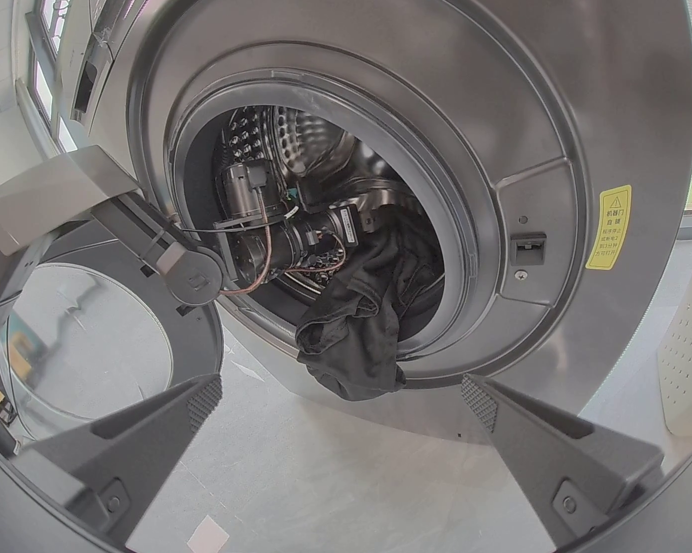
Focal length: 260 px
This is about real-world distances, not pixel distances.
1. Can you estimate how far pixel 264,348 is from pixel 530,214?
Approx. 45.9 centimetres
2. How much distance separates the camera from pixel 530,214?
Approx. 12.7 centimetres
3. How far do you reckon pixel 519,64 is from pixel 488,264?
Approx. 12.1 centimetres
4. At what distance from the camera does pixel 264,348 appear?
Approx. 46.8 centimetres
